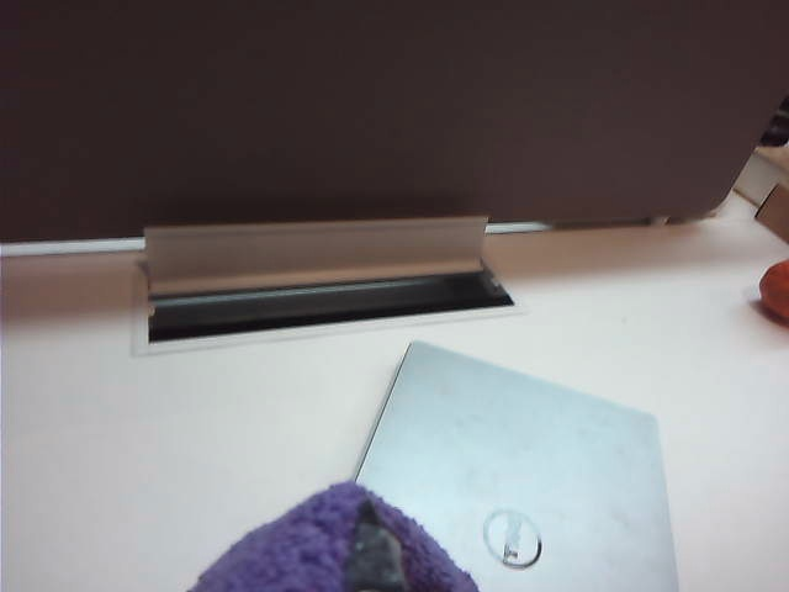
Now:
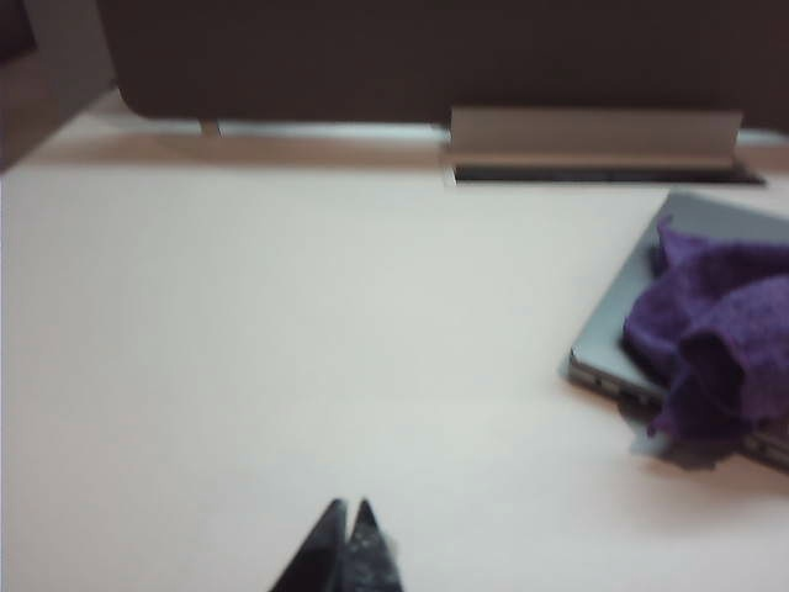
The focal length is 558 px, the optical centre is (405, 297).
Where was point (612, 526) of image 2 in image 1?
out of view
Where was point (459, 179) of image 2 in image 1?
[153, 336]
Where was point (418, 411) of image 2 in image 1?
out of view
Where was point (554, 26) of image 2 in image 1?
[267, 128]
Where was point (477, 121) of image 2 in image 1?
[183, 238]
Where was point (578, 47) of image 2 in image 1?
[302, 150]
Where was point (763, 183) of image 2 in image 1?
[510, 303]
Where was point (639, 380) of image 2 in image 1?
out of view
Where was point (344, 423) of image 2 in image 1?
out of view
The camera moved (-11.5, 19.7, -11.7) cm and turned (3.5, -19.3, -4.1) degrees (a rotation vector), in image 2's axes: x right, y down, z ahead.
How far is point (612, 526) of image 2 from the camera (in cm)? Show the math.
In image 1: out of view, so can't triangulate
Depth by eye ≈ 30.1 cm
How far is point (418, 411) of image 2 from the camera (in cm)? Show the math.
In image 1: out of view, so can't triangulate
Depth by eye ≈ 36.4 cm
